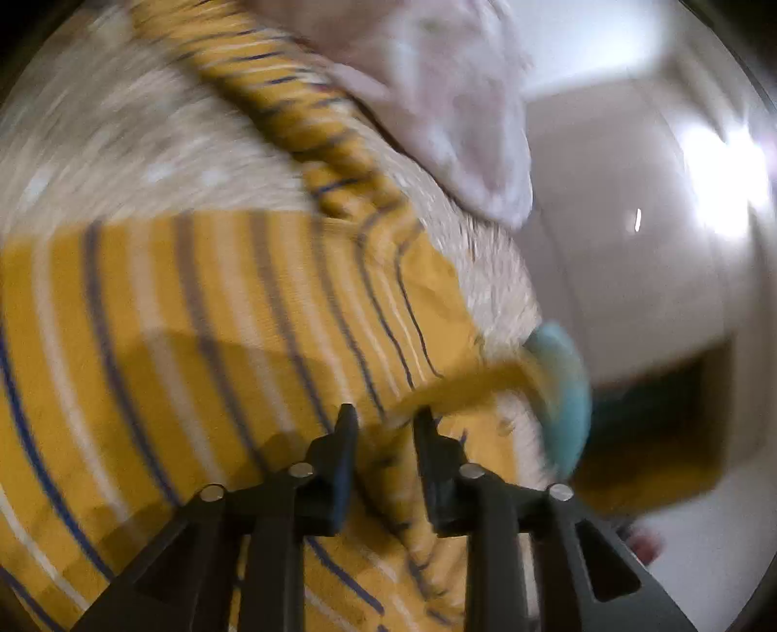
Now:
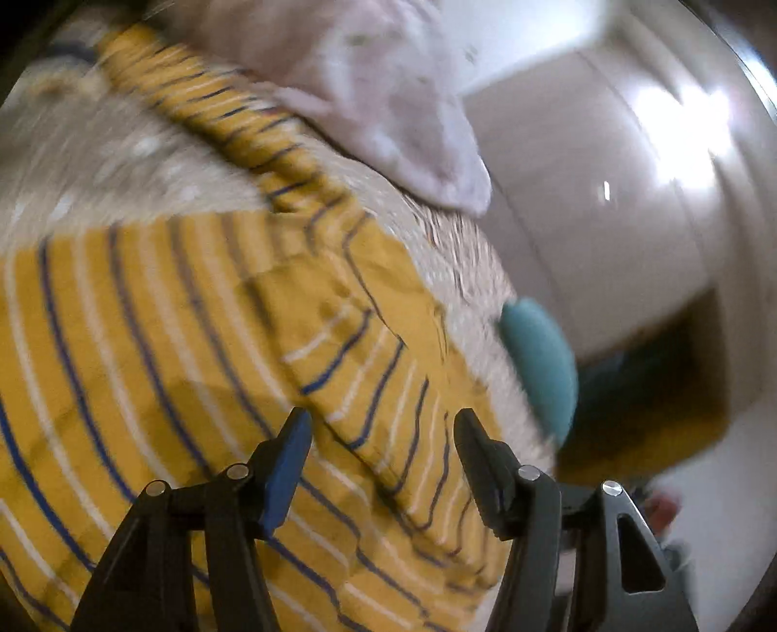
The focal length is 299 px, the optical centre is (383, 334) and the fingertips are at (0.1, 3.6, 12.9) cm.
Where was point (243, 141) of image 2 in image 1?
[288, 118]
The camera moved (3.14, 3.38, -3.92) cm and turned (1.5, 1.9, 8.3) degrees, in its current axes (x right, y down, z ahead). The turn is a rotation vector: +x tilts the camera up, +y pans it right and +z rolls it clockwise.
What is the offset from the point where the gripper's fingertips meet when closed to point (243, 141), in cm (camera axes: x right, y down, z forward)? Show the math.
Match in image 1: (288, 118)
Lens distortion: too large to triangulate
Depth by eye ≈ 18.1 cm
Right of the camera ≈ -11.1 cm
Down from the camera ≈ -15.3 cm
Offset = (right, down, depth) - fingertips = (-11.1, -15.3, 18.1) - (0.1, 3.6, 12.9) = (-11.2, -18.9, 5.2) cm
Between the fingers? no
